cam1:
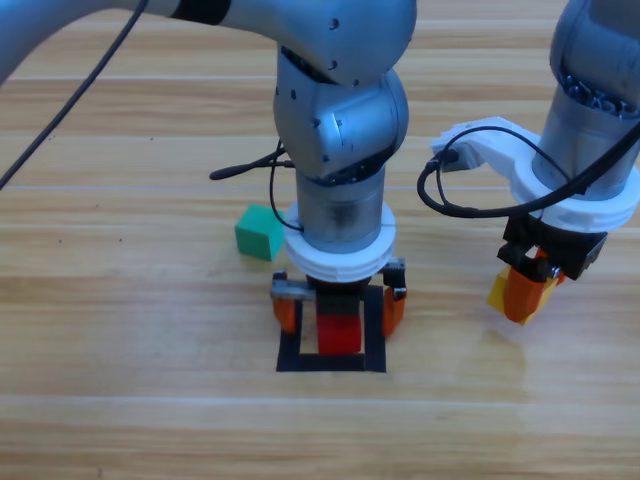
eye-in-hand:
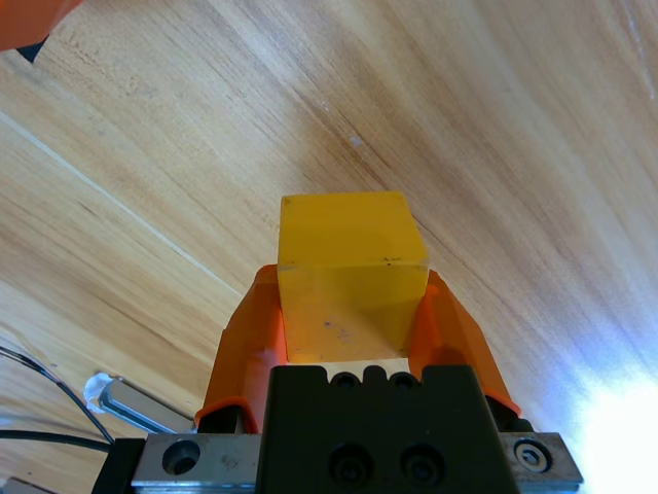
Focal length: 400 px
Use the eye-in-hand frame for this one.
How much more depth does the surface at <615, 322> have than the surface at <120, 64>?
6.7 cm
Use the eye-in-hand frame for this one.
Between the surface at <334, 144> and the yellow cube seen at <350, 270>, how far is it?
7.5 cm
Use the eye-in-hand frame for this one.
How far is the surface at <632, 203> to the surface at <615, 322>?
7.6 cm
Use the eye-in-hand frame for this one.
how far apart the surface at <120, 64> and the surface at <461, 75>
12.9 cm
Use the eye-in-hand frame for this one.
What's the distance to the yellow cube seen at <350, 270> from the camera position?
11.1 cm
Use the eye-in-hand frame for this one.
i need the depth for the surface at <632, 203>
17.7 cm
